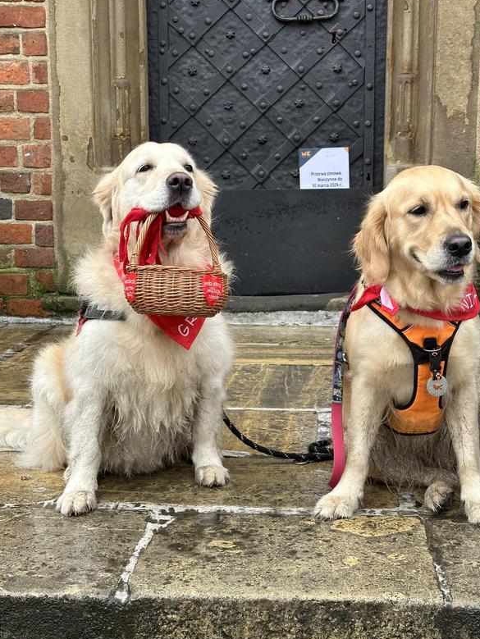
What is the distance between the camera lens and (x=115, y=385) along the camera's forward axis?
2880mm

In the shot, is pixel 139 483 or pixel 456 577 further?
pixel 139 483

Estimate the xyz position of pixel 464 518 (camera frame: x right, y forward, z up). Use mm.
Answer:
(767, 2629, -680)

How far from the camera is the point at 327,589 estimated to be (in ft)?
7.09

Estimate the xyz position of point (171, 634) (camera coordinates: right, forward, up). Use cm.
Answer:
(-19, 217, -88)

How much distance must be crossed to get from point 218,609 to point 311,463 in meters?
1.15

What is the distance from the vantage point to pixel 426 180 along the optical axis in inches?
103

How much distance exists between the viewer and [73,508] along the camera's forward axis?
2716mm

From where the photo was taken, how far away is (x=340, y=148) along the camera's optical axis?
6.43 m

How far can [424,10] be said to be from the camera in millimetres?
5978

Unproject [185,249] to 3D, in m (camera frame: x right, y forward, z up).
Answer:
(-0.21, 2.99, 0.27)

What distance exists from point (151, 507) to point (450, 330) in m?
1.23

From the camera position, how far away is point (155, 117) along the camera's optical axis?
6.52 meters

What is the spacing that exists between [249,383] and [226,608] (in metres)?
2.46

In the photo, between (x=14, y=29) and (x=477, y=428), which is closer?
(x=477, y=428)

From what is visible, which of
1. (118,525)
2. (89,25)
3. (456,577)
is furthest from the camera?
(89,25)

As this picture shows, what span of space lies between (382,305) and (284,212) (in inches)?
156

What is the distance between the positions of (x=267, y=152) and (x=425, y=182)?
158 inches

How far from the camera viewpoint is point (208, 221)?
3111 mm

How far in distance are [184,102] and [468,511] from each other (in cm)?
476

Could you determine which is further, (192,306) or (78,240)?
(78,240)

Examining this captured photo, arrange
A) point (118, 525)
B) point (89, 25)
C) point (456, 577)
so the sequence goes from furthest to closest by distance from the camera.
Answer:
point (89, 25) > point (118, 525) > point (456, 577)

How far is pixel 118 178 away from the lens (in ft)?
9.91
